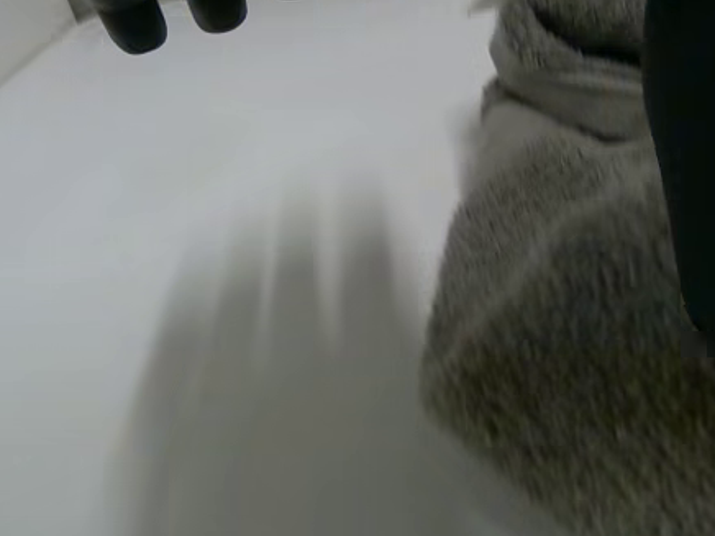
- Of the surface at (448, 58) and the surface at (391, 330), is the latter farther from the camera?
- No
- Looking at this photo, what's the depth of the surface at (266, 22), in centimetres?
- About 61.5 centimeters
- How far back from the lens is the surface at (396, 341), in centimetres?
- About 24.2 centimeters
- What distance is the surface at (325, 33) from the camera at, in centimetres?
- About 55.5 centimeters
- Estimate the camera's range to the surface at (97, 90). (in centimetres)
- About 52.8 centimeters
- What depth would a depth sensor at the camera report for the surface at (437, 28), in centimetres?
- About 51.6 centimeters
